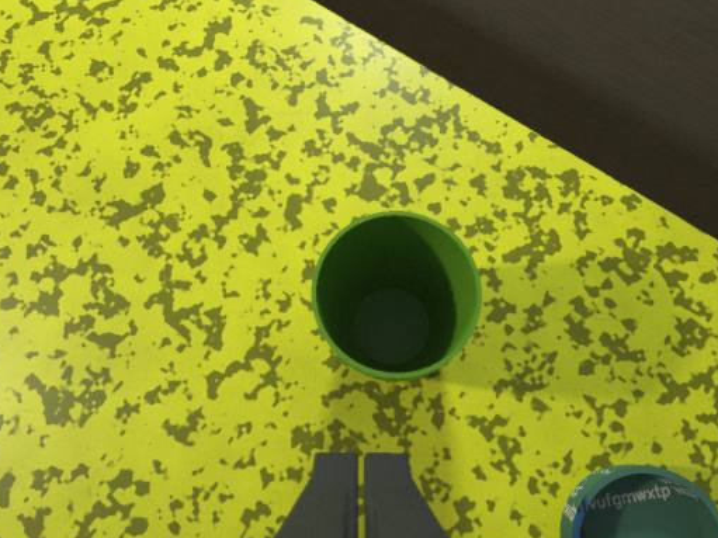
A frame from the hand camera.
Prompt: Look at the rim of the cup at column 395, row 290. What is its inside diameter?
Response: 5.3cm

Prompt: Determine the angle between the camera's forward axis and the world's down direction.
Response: 14°

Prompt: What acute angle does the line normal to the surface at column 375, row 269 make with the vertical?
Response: 78°

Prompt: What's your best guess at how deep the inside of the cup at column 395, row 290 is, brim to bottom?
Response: 7.3cm

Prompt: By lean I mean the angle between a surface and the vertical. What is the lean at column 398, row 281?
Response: 18°

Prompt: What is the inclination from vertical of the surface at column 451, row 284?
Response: 6°

